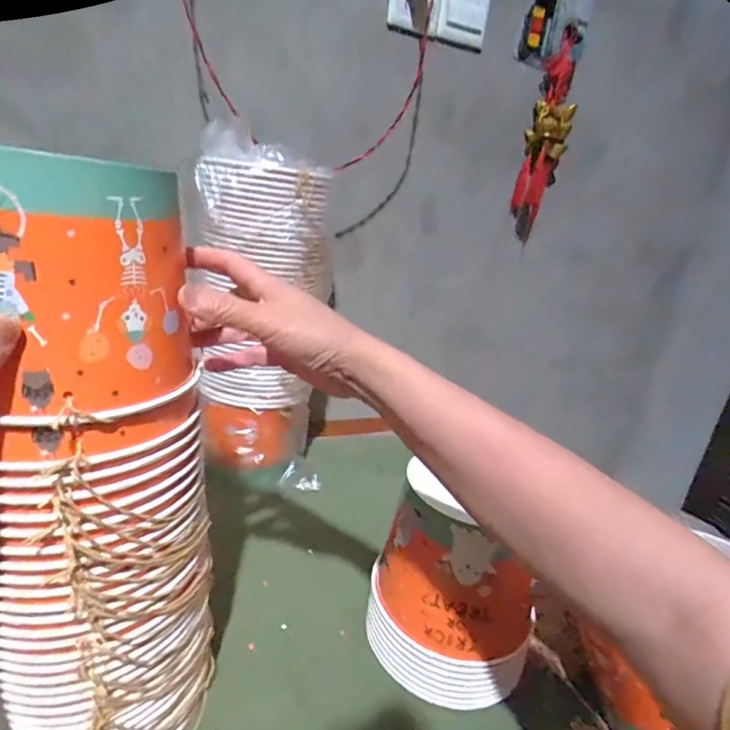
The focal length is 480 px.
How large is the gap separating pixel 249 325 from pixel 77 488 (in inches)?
5.28

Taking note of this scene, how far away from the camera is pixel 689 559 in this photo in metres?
0.24

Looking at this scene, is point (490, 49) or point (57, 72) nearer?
point (57, 72)

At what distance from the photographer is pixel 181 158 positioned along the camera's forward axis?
28.43 inches

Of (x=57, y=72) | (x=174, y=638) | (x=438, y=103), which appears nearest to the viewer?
(x=174, y=638)

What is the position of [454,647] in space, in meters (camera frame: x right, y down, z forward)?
(0.078, 0.247, 0.421)

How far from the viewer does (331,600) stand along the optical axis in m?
0.53

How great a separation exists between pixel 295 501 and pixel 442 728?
1.145ft

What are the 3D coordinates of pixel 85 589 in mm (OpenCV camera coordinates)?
(-169, 136, 292)

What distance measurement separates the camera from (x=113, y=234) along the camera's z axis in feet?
0.84

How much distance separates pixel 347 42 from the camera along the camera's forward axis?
74.1 cm

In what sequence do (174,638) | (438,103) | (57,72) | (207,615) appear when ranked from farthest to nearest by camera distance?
(438,103) > (57,72) > (207,615) > (174,638)

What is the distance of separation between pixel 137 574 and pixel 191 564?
0.06 m

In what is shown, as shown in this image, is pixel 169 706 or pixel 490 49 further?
pixel 490 49

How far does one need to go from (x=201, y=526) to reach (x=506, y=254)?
0.85 m

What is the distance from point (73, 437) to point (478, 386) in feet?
2.84

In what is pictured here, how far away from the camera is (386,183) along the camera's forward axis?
2.759 feet

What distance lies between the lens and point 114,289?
0.26 meters

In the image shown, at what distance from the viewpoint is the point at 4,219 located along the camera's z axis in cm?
23.3

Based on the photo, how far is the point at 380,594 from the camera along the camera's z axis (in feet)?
1.53

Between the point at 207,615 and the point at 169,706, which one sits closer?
the point at 169,706

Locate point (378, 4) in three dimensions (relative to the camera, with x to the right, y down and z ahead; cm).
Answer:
(2.1, -54.5, 72.8)

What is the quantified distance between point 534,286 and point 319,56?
1045 mm
